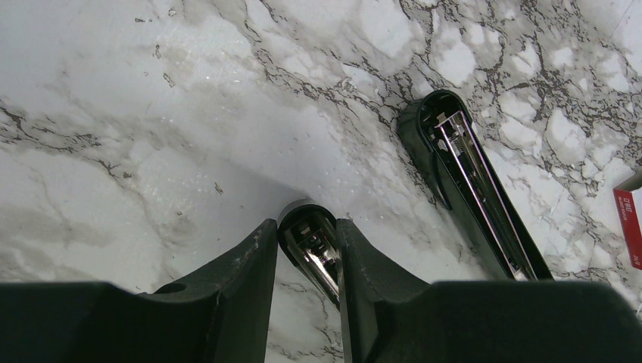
From this vantage point, how far off is the spot at <142, 199>, in cm? Roughly is fine.
around 15 centimetres
How far apart, point to point, are the spot at <435, 149> and the spot at <209, 73>, in cm? Roughly is fine.
around 11 centimetres
If I drew a straight line from the spot at <142, 199> to the spot at <300, 59>, how long would it be, in cm? Roughly is fine.
around 10 centimetres
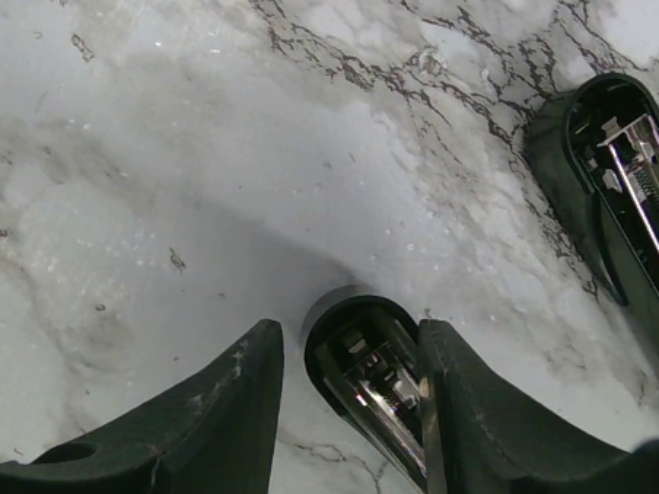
From this vantage point, how far off is the spot at <441, 464>, in cm? Roughly is fine.
around 10 centimetres
How far apart, point to point, are the spot at <458, 16> and the spot at <458, 366>, in cm? Roughly is fine.
around 10 centimetres
If I drew a straight line from the spot at <5, 188> to the spot at <441, 464>, how long would it be, in cm? Roughly is fine.
around 12 centimetres
